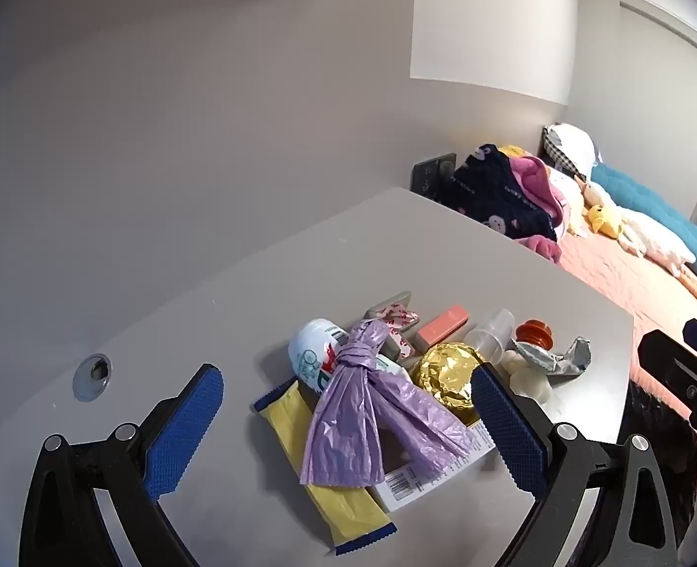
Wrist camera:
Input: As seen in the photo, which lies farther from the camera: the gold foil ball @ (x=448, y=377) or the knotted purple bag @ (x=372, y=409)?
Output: the gold foil ball
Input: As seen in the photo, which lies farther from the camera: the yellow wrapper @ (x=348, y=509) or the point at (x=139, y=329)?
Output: the point at (x=139, y=329)
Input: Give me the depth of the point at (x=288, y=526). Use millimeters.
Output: 168 millimeters
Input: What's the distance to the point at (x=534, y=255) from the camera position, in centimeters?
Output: 43 centimeters
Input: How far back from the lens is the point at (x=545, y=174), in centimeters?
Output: 51 centimeters
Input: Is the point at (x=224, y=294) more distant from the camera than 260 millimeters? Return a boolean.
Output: true
